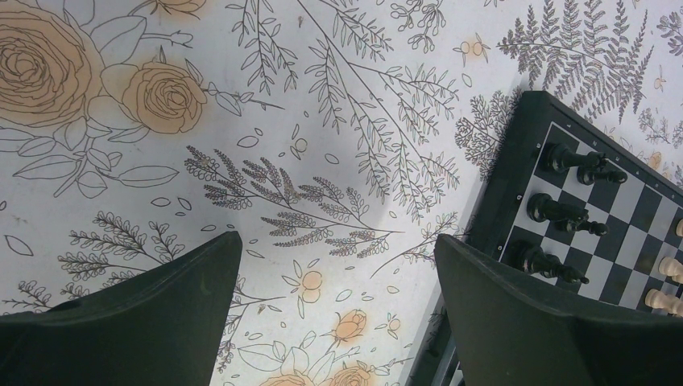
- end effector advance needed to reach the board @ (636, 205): 3.2 in.
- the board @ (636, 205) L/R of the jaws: Right.
